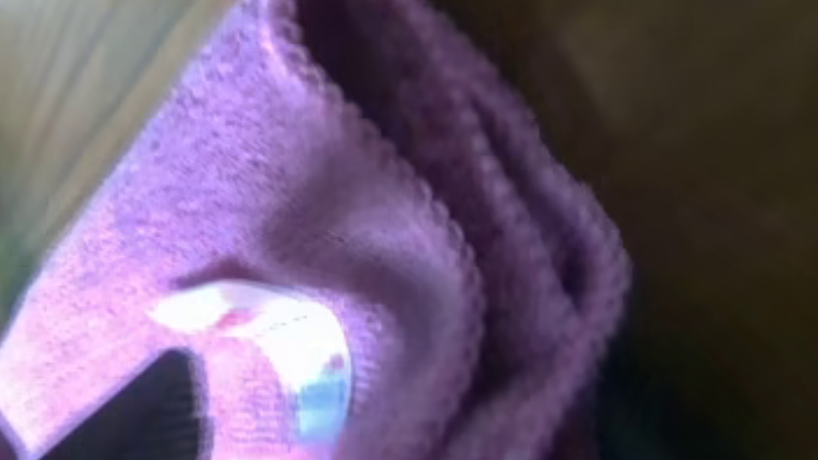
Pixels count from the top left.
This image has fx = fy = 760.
### Could you estimate how far the cloth at (x=338, y=177) is from the fingertips of the gripper?
1: 6 cm
2: 3 cm
2

